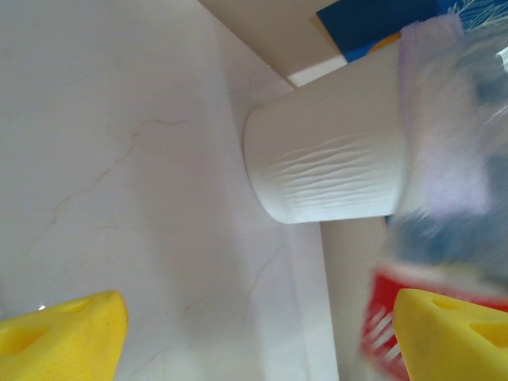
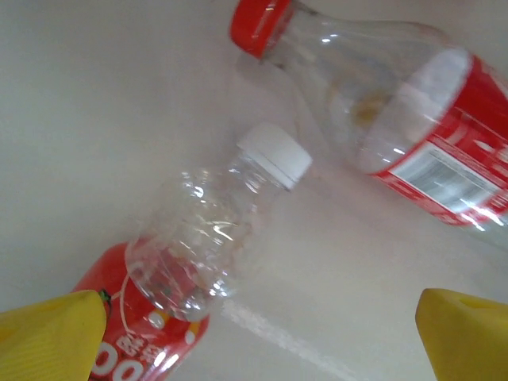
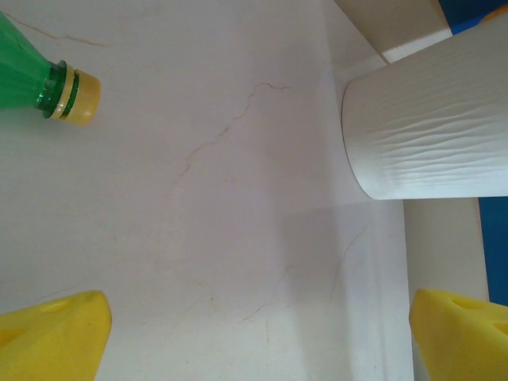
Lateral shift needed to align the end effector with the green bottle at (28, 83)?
About 110 mm left, I think.
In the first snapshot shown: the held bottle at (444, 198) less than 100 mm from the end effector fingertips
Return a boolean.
False
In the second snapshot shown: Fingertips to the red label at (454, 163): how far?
About 85 mm straight-line.
